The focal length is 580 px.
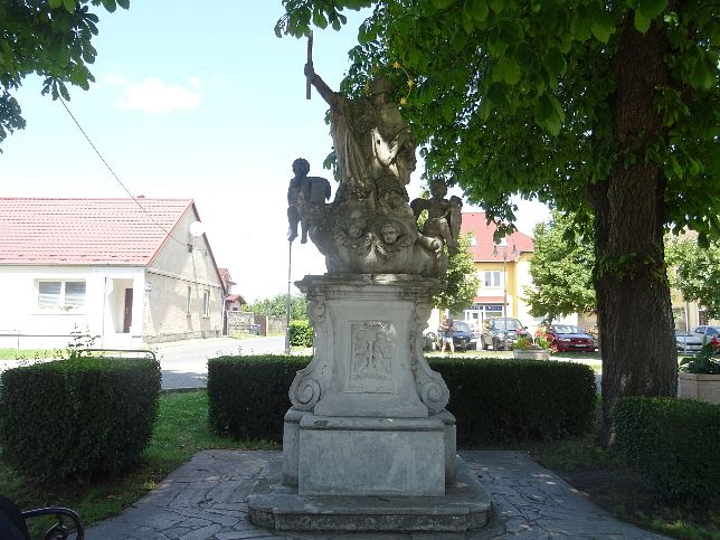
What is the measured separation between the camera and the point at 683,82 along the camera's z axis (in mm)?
6270

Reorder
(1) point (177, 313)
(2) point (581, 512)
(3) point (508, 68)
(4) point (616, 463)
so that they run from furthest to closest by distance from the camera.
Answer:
(1) point (177, 313) → (4) point (616, 463) → (2) point (581, 512) → (3) point (508, 68)

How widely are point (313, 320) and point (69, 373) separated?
7.85 ft

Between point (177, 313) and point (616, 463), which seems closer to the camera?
point (616, 463)

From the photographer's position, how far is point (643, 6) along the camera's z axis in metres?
3.08

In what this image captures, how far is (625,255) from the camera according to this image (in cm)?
668

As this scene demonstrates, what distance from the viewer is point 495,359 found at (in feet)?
29.6

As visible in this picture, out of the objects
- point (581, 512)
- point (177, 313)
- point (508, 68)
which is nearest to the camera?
point (508, 68)

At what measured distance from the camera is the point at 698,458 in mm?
4781

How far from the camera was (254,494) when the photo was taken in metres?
4.85

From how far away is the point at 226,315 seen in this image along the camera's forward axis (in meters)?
43.0

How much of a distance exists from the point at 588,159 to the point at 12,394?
22.4 feet

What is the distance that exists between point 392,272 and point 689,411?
2.76 m

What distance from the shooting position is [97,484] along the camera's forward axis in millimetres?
5723

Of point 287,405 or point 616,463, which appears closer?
point 616,463

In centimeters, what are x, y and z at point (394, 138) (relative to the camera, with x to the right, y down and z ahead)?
(33, -128, 558)

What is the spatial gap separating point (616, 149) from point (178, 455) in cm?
640

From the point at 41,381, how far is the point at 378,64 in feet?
23.1

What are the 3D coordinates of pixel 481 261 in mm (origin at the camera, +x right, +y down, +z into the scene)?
(10531, -777, 50062)

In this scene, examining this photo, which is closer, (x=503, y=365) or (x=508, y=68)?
(x=508, y=68)

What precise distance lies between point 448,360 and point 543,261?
2605 cm

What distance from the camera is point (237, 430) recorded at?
8.26m

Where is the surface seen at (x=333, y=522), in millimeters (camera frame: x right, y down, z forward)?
(-204, 1967, 4488)
